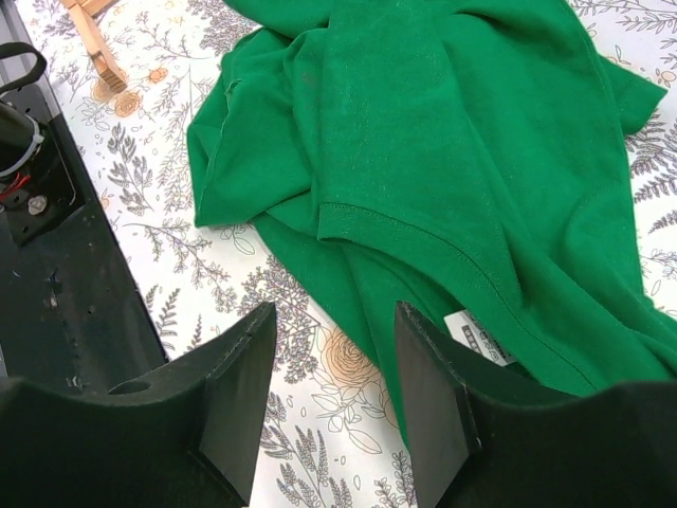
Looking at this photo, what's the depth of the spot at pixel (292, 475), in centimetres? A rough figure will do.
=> 23 centimetres.
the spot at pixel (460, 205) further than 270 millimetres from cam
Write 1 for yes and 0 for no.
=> 0
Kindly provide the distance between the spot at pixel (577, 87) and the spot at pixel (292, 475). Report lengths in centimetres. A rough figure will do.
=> 28 centimetres.
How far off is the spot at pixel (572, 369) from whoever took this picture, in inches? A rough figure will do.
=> 7 inches.
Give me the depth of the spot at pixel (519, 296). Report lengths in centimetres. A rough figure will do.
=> 20 centimetres.
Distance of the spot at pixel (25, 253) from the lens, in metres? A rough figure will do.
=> 0.35 metres.
